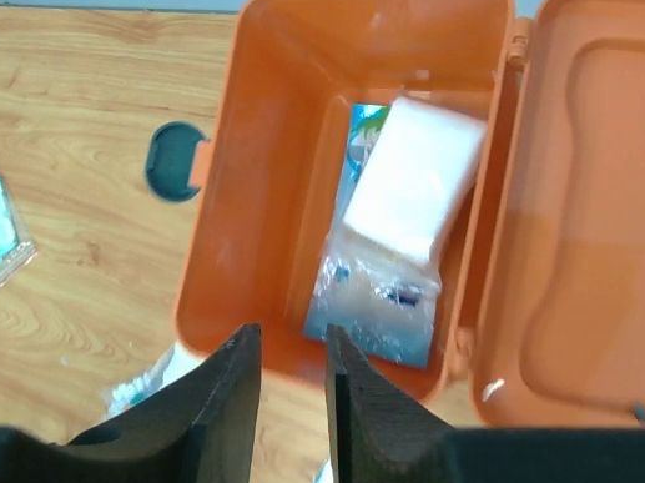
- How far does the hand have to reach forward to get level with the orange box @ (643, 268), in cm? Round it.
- About 8 cm.
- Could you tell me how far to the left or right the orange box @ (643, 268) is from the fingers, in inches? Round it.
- Right: 6 in.
